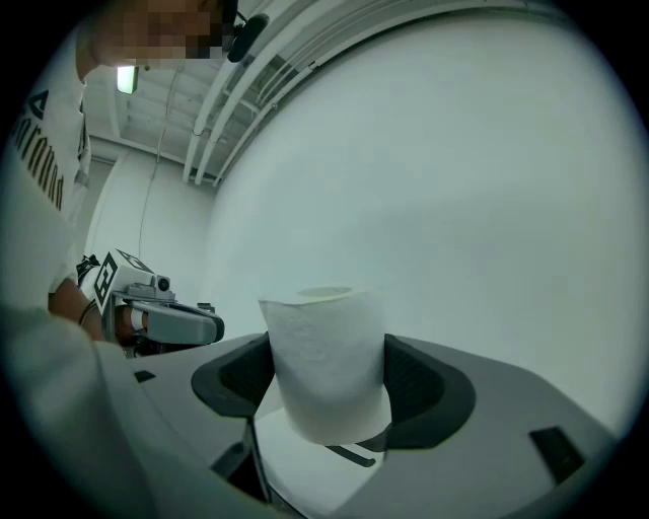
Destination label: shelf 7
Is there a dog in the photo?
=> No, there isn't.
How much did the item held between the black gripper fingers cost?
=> The photo can't tell us its price.
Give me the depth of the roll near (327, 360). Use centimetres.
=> 6.4
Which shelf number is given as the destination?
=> Shelf 7
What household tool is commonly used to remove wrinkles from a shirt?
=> An iron
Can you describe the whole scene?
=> A gripper with black fingers holds a white paper roll in front of a plain pale wall. On the left, a person in a white top with dark lettering has another grey device with a black-and-white marker at their arm. White pipes run along the ceiling above.
